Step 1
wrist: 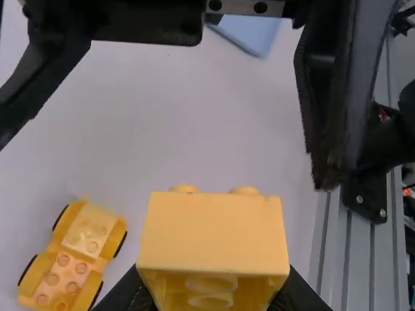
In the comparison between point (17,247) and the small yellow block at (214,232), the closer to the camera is the small yellow block at (214,232).
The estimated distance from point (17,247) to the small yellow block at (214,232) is 0.257 meters.
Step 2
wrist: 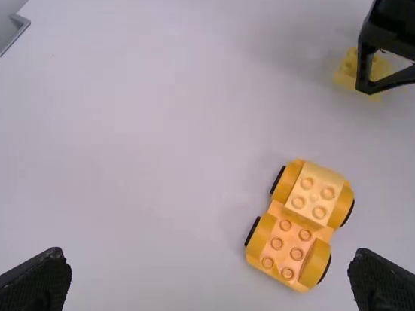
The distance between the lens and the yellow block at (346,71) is 0.282 meters.
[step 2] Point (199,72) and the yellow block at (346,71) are 0.145 meters apart.
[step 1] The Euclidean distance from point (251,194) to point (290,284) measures 0.023 meters.
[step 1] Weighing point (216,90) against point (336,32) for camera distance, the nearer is point (336,32).
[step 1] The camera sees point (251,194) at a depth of 0.071 meters.
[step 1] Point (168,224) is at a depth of 0.067 meters.
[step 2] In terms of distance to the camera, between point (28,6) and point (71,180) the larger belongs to point (28,6).
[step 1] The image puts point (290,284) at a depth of 0.068 meters.
